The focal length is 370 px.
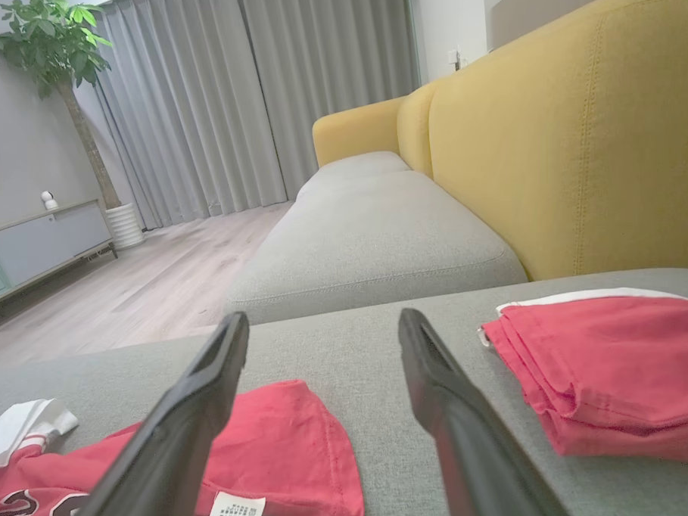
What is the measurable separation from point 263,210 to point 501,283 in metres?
3.303

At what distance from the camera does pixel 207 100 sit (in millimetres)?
3661

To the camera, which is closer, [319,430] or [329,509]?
[329,509]

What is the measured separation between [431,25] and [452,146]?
1.944m

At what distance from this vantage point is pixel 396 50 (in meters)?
3.518

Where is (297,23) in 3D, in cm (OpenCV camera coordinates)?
(-41.7, -208.8, 346.3)

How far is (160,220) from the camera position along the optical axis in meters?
4.082

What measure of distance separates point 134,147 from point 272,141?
4.818 ft

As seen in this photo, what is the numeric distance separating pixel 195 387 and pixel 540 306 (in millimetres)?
292

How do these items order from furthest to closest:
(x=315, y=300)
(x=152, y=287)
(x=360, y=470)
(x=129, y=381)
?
(x=152, y=287) → (x=315, y=300) → (x=129, y=381) → (x=360, y=470)

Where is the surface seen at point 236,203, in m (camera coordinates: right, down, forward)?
(-1.151, -0.576, 3.984)

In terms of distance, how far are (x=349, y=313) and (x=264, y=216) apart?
3.047 m

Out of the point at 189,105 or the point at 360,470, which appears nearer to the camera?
the point at 360,470

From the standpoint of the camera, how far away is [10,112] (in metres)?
2.644

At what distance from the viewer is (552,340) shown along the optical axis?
249 mm

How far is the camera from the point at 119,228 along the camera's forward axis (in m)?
3.222

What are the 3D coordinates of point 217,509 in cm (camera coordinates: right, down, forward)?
(-6.3, 12.6, 17.1)

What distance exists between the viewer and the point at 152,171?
3906mm

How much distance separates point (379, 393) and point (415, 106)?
1.718 meters

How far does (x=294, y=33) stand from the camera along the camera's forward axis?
349.4 centimetres

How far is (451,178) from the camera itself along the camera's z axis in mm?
1236

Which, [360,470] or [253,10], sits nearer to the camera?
[360,470]

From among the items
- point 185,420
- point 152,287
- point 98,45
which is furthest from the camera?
point 98,45
